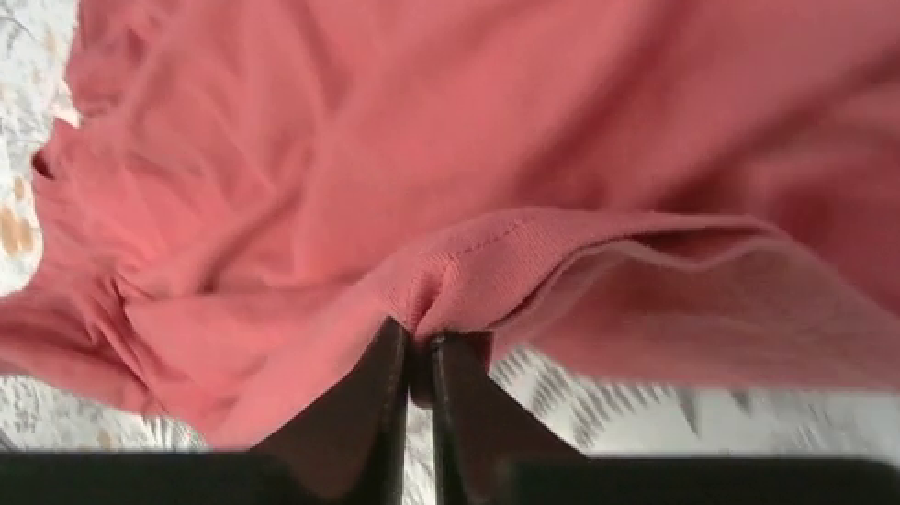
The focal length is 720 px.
the cloth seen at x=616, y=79 left/right of gripper ... Right
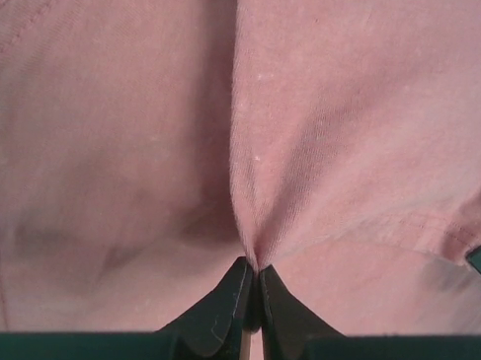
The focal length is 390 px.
the cloth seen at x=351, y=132 left/right of gripper ... Right
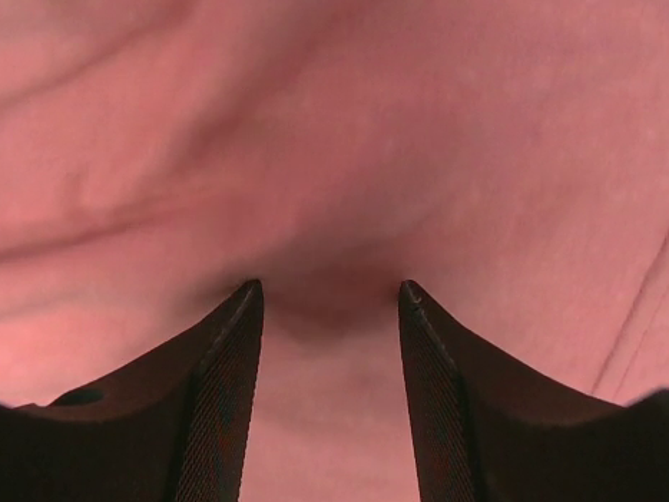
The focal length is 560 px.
the cloth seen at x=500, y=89 left/right of gripper ... Right
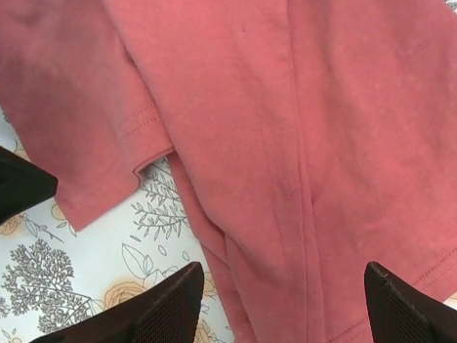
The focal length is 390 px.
the cloth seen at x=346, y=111 left/right of gripper ... Right
